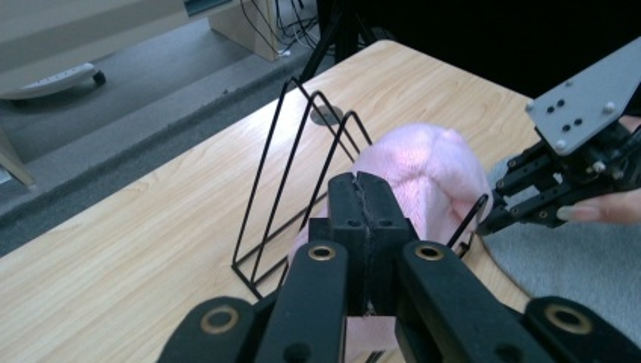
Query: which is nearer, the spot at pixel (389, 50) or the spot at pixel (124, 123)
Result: The spot at pixel (389, 50)
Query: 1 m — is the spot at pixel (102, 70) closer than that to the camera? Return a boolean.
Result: False
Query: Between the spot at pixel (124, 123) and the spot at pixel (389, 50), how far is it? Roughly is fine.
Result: 1.2 m
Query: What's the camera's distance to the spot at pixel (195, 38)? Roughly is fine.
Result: 1.8 m
